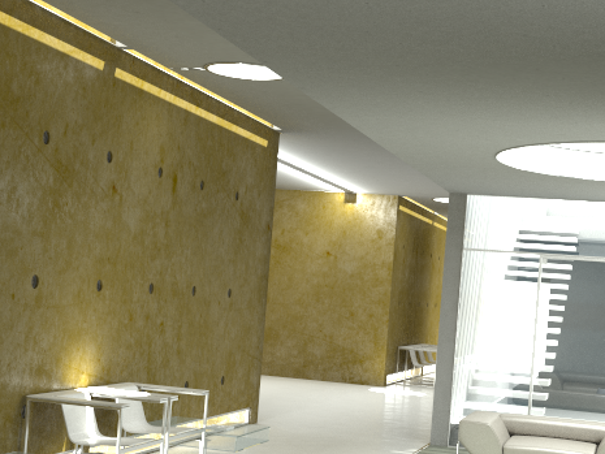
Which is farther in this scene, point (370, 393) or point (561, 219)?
point (370, 393)

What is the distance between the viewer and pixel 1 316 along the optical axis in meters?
7.63

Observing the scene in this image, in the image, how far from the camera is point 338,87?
6.63m

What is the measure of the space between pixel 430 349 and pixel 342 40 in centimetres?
1605

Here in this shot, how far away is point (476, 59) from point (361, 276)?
14406 mm

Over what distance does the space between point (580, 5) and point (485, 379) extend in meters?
8.07

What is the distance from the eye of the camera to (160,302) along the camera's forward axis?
10152mm

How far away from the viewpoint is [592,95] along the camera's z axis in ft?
20.4

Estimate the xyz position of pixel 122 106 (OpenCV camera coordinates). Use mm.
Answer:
(-1415, -951, 9219)

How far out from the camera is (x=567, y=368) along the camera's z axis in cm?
1182

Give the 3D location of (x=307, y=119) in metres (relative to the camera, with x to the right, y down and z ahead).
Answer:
(0.06, -1.11, 11.96)

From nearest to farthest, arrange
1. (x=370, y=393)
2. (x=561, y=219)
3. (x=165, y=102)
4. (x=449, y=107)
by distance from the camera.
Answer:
(x=449, y=107) → (x=165, y=102) → (x=561, y=219) → (x=370, y=393)

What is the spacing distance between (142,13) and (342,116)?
152 cm

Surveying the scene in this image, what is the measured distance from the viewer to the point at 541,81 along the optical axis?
5953 millimetres

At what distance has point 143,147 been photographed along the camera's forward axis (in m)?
9.64

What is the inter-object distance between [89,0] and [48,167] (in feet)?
4.04

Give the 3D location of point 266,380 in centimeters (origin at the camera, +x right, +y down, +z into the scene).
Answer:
(-60, 256, 1912)

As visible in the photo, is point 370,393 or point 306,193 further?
point 306,193

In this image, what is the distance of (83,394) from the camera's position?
8397mm

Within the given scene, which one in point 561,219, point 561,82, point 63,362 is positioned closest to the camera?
point 561,82

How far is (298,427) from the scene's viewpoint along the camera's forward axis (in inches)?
507

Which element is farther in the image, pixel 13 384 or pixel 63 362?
pixel 63 362

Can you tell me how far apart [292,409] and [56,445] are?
663cm
